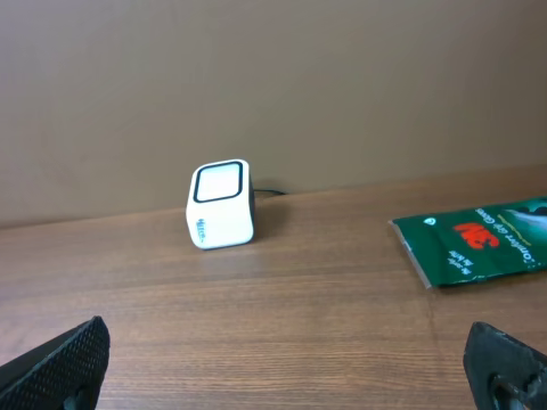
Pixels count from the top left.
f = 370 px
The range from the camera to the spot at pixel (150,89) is 24 in.
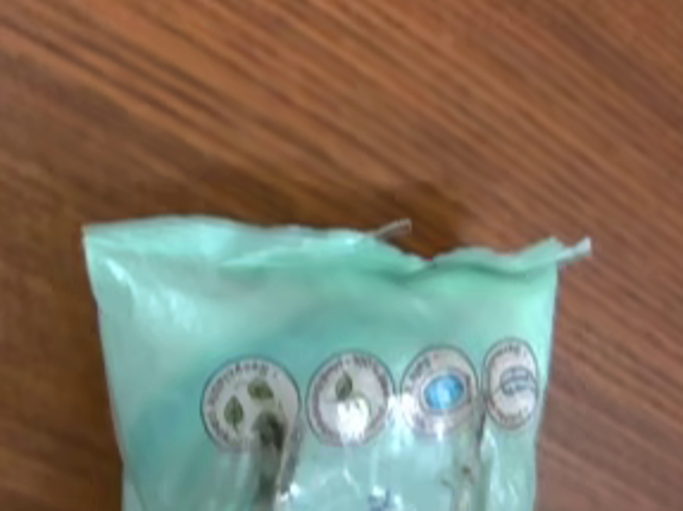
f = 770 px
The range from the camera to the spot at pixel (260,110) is 5 in.
